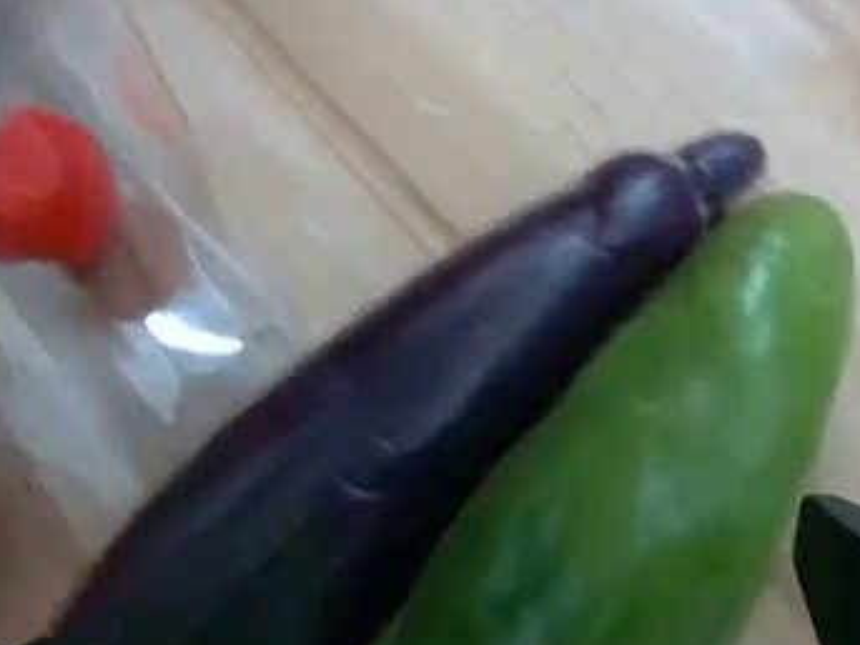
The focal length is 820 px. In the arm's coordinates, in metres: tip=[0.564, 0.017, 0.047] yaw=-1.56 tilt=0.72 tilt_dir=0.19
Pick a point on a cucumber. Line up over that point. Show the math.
Cucumber: at (610, 558)
Where the gripper would land: (586, 549)
Gap right in the image ≈ 0.004 m
Gap up in the image ≈ -0.001 m
Image right, in the arm's axes = (cos(yaw), sin(yaw)) = (cos(-1.56), sin(-1.56)) = (0.011, -1.000)
Image up, in the arm's axes = (-sin(yaw), cos(yaw)) = (1.000, 0.011)
Move = gap right · image right + gap up · image up = 0.004 · (0.011, -1.000) + (-0.001) · (1.000, 0.011) = (-0.001, -0.004) m
Goal = tip + move = (0.564, 0.017) + (-0.001, -0.004) = (0.563, 0.013) m
Length of the move = √((-0.001)² + (-0.004)²) = 0.004 m
Lined up already (within 0.02 m)? 0.004 < 0.02, so yes
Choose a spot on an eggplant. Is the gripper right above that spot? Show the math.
Eggplant: at (387, 432)
Where the gripper would land: (586, 549)
Gap right in the image ≈ -0.031 m
Gap up in the image ≈ 0.019 m
Image right, in the arm's axes = (cos(yaw), sin(yaw)) = (cos(-1.56), sin(-1.56)) = (0.011, -1.000)
Image up, in the arm's axes = (-sin(yaw), cos(yaw)) = (1.000, 0.011)
Move = gap right · image right + gap up · image up = -0.031 · (0.011, -1.000) + 0.019 · (1.000, 0.011) = (0.019, 0.031) m
Goal = tip + move = (0.564, 0.017) + (0.019, 0.031) = (0.583, 0.048) m
Length of the move = √(0.019² + 0.031²) = 0.036 m
Lined up (within 0.02 m)? 0.036 ≥ 0.02, so no
